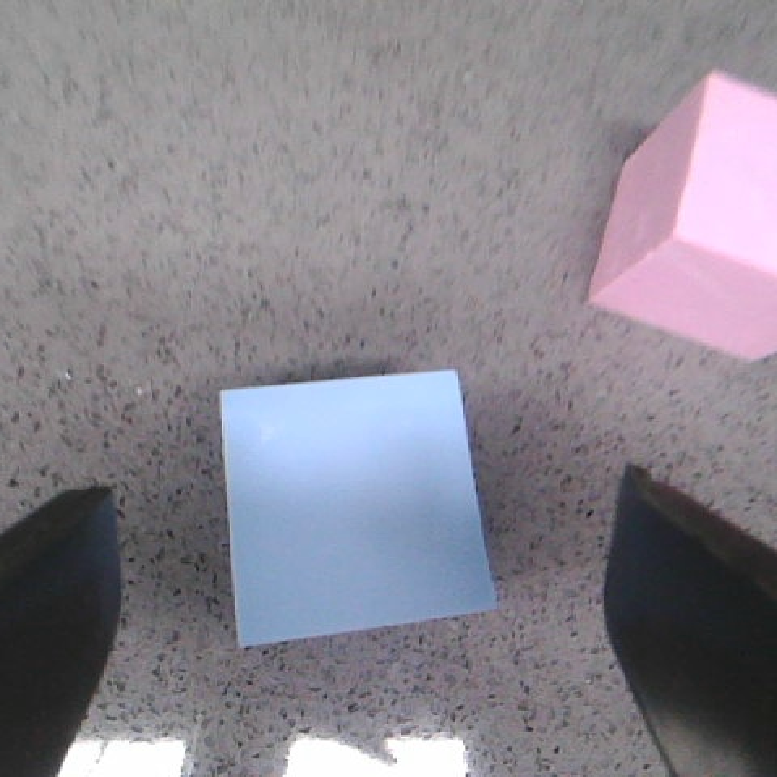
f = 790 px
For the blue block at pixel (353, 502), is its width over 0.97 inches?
yes
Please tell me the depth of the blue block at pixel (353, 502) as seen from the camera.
192 millimetres
